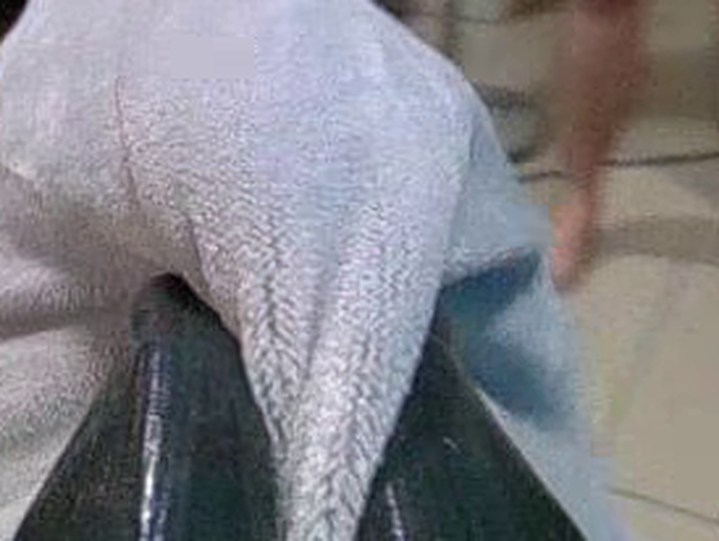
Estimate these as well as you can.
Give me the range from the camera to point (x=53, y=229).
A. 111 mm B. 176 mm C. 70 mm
A. 111 mm
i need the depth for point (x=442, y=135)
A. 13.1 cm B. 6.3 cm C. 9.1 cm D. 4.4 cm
C. 9.1 cm
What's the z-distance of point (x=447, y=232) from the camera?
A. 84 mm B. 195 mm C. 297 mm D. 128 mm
A. 84 mm
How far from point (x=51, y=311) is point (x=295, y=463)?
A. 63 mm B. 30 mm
A. 63 mm
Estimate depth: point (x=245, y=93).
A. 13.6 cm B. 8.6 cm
B. 8.6 cm
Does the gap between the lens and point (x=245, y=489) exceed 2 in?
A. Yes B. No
A. Yes
